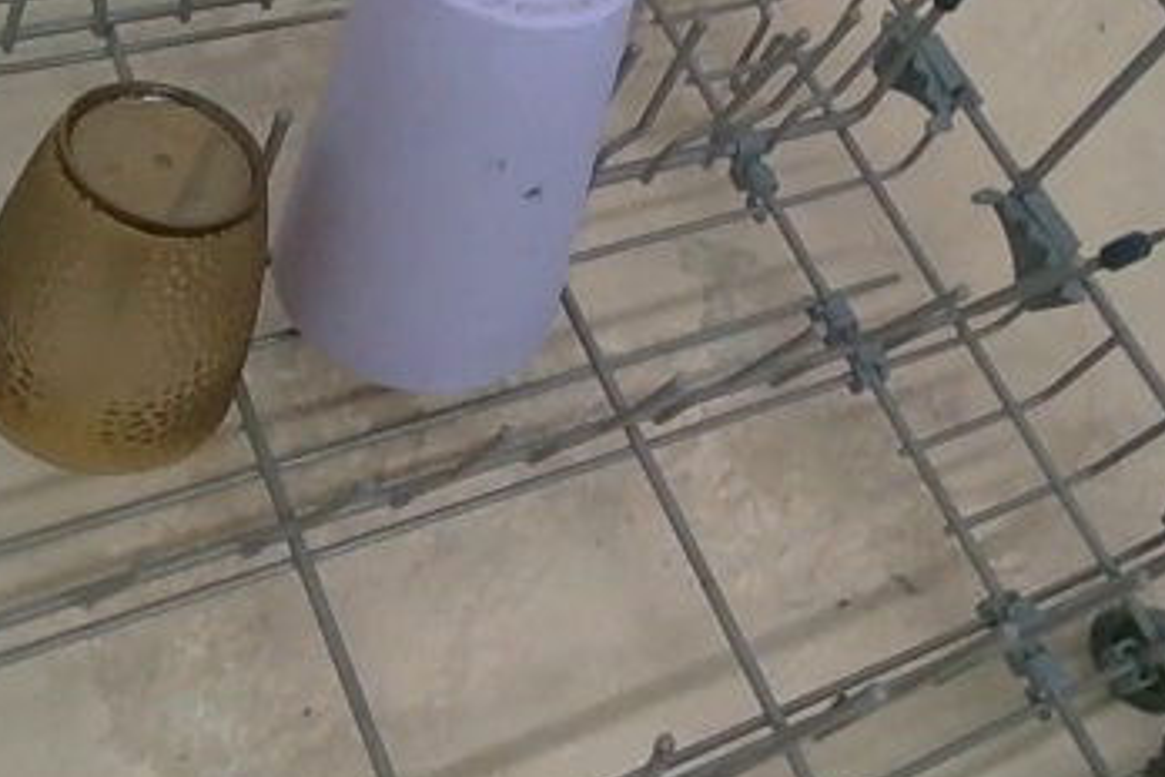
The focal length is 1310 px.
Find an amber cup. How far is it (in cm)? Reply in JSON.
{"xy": [118, 289], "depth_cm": 29.7}
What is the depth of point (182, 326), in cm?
31.0
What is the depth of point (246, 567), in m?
0.39
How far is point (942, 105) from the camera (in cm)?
44.5
